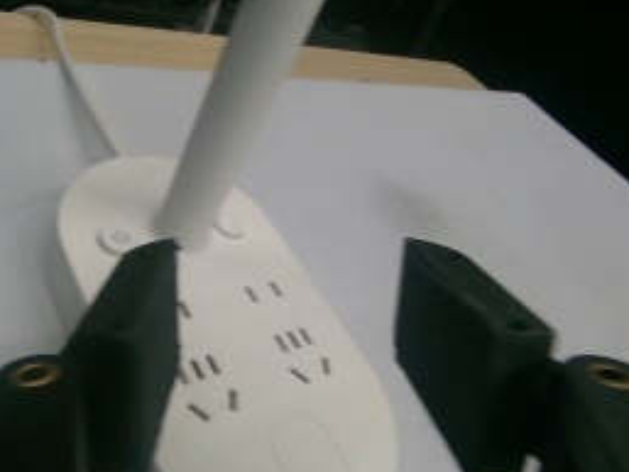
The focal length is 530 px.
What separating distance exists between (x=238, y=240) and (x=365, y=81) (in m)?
0.37

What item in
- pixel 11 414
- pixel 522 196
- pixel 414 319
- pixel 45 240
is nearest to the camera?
pixel 11 414

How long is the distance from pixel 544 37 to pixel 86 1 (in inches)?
52.00

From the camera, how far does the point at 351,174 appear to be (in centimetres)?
38.0

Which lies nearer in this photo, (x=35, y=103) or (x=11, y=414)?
(x=11, y=414)

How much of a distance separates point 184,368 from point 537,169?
454mm

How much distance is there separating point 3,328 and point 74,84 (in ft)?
0.56

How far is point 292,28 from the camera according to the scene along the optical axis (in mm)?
157

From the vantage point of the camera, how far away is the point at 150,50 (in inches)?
16.08

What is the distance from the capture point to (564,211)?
0.50 meters

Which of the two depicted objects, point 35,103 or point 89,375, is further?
point 35,103

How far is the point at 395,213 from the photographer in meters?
0.37

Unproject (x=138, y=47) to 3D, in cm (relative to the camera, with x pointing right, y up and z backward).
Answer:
(-13.8, 14.7, -40.2)

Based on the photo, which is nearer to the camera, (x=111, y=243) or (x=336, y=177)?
(x=111, y=243)

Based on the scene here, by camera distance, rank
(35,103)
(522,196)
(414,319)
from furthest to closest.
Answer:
(522,196) > (35,103) > (414,319)

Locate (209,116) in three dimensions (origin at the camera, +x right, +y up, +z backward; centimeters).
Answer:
(-3.6, 4.0, -17.6)

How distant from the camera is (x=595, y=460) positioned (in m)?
0.06

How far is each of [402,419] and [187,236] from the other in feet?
0.43

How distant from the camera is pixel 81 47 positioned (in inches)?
14.52

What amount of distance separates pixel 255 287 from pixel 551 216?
0.35m

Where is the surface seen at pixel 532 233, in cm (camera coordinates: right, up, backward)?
(16.8, 0.1, -44.2)

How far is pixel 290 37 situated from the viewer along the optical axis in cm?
16.0

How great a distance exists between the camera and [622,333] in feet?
1.30
